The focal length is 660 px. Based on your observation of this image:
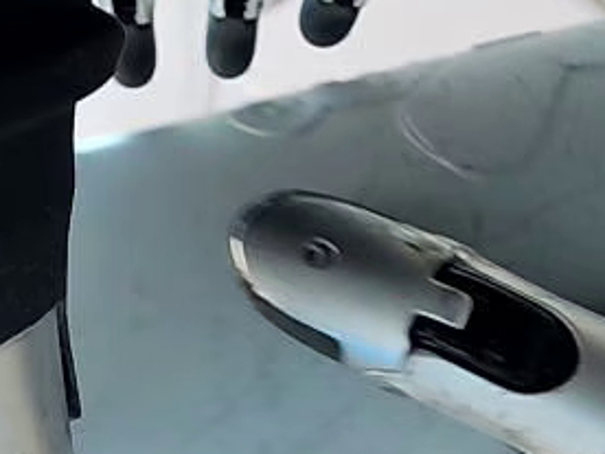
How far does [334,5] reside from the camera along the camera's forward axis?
0.184 meters

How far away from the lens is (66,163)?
5.9 cm

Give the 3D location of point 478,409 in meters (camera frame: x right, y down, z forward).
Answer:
(0.022, 0.023, 0.093)

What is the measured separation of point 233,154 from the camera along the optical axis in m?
0.111

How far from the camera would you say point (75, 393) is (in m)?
0.090

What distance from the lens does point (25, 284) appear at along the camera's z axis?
58 mm

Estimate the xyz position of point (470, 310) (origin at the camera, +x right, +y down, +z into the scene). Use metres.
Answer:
(0.020, 0.010, 0.091)

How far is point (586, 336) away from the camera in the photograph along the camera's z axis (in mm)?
90

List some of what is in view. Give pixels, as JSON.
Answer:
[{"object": "cup wall", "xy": [307, 430]}]

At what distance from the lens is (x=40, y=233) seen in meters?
0.057

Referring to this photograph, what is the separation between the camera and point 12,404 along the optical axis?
0.062m

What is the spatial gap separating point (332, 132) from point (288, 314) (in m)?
0.035
